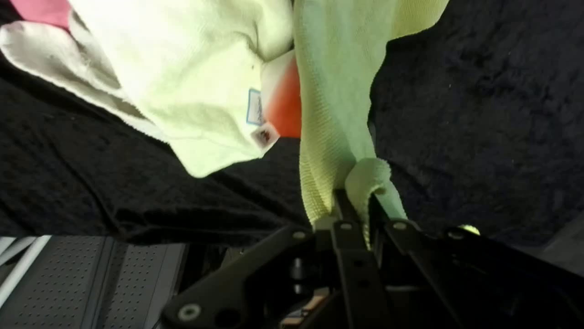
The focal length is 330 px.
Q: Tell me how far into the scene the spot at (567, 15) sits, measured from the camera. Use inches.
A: Approx. 12.3 in
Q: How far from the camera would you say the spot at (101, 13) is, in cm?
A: Approx. 24.2 cm
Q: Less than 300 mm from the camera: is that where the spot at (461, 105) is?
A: No
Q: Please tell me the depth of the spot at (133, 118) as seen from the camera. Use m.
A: Approx. 0.324 m
